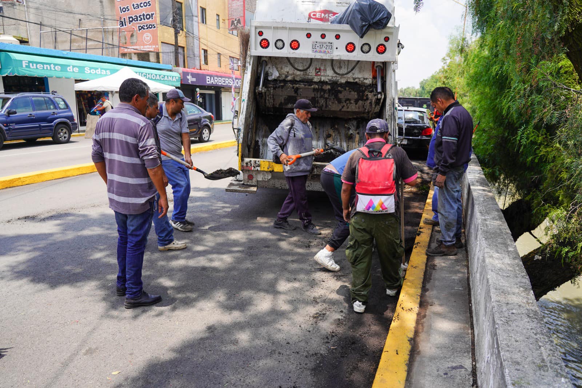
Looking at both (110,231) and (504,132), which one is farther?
(504,132)

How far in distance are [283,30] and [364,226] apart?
3.66 m

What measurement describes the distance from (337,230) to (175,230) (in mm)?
2389

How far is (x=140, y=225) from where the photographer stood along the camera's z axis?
3584 mm

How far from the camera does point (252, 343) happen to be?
3109 mm

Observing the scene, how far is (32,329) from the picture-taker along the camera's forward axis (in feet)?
10.6

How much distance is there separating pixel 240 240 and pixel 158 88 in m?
13.7

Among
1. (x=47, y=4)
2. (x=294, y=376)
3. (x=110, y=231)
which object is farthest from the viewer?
(x=47, y=4)

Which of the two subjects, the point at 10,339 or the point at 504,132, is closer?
the point at 10,339

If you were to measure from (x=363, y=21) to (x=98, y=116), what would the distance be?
14.5 m

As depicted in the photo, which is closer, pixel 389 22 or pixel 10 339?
pixel 10 339

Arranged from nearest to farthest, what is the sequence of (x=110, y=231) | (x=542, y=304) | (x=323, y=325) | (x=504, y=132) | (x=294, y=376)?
(x=294, y=376)
(x=323, y=325)
(x=110, y=231)
(x=504, y=132)
(x=542, y=304)

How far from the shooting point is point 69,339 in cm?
312

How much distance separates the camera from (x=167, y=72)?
1004 inches

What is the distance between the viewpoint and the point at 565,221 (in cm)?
383

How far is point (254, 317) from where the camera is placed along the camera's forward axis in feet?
11.4

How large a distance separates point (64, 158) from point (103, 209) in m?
6.21

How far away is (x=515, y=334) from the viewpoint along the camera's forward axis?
200 cm

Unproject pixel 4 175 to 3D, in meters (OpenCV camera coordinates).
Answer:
(-5.90, -0.38, 8.88)

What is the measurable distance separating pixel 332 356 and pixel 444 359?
0.73m

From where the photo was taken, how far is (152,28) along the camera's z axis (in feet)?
85.3

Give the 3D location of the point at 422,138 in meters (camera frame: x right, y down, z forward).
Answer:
(3.69, -1.56, 12.09)

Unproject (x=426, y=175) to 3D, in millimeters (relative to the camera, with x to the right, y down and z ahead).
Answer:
(3067, -406, 9742)
